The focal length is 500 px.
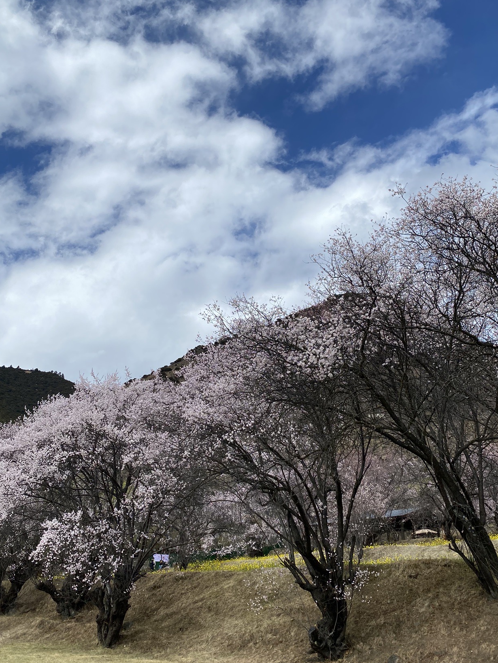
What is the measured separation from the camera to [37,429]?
19.8 m

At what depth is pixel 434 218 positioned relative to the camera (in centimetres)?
965

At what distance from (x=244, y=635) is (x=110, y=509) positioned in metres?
5.60

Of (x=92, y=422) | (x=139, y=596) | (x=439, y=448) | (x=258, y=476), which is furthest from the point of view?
(x=139, y=596)

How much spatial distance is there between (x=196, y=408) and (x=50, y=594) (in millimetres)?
13522

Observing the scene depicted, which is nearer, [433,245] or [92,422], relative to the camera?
[433,245]

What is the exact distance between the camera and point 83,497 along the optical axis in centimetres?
1785

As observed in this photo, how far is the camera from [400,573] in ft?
46.6

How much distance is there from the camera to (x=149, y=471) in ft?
54.4

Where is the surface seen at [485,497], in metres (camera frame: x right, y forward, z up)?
(9.79, 21.04, -6.86)

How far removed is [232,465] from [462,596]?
644 centimetres

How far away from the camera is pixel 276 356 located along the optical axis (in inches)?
408

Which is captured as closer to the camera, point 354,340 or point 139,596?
point 354,340

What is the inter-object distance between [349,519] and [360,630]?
9.69 ft

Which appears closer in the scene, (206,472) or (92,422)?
(206,472)

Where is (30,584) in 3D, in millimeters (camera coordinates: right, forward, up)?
(-11291, 26390, -13115)

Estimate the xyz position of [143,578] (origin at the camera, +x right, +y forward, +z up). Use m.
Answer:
(-4.40, 21.24, -10.32)

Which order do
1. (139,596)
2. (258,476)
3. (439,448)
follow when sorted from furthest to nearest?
(139,596) → (258,476) → (439,448)

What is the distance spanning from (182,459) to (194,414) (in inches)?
81.2

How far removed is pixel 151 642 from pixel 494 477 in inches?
457

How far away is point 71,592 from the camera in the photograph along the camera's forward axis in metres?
21.1

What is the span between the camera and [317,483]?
12591 millimetres

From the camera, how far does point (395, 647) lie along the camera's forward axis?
38.9 ft
